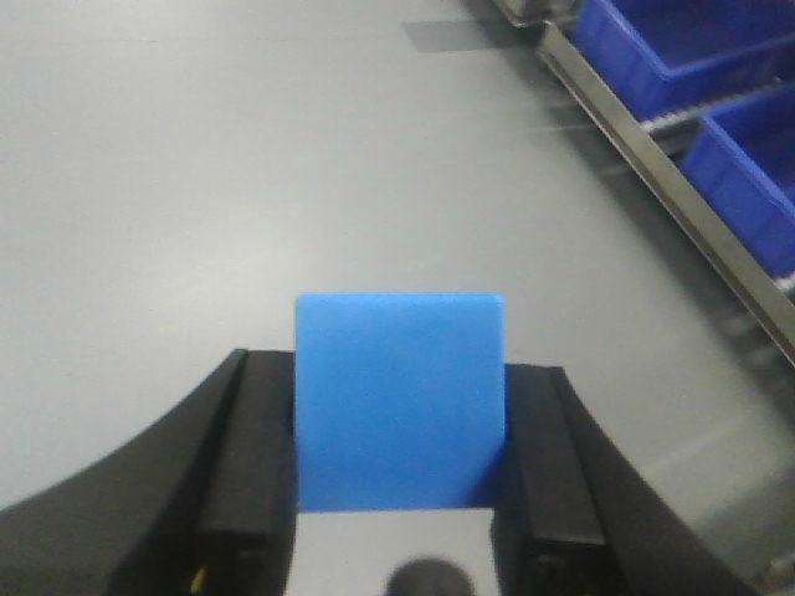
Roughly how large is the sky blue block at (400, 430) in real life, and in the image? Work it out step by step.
True span ≈ 3.9 cm
Edge pixels: (400, 293), (400, 508)
Apparent span = 508 - 293 = 215 px
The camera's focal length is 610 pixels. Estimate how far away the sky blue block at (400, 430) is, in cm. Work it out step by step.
Distance = focal length × true span / apparent span = 610 × 3.9 / 215 = 11.1 cm
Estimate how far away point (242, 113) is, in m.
1.469
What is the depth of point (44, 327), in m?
1.170
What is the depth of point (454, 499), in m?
0.109
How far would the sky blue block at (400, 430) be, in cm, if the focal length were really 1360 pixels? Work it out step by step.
Distance = focal length × true span / apparent span = 1360 × 3.9 / 215 = 24.7 cm
